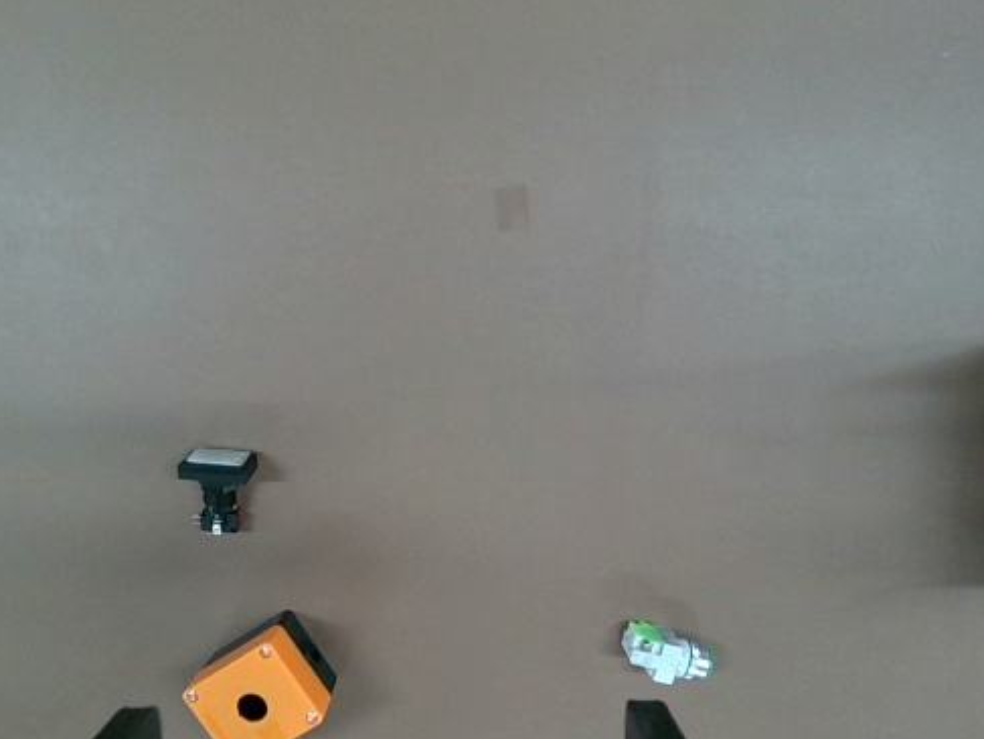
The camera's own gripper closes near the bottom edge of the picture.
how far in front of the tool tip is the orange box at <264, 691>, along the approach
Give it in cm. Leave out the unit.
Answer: 37.4
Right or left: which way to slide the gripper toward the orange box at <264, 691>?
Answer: left
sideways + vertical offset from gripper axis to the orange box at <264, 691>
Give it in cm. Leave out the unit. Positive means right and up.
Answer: (-12.0, -15.8)
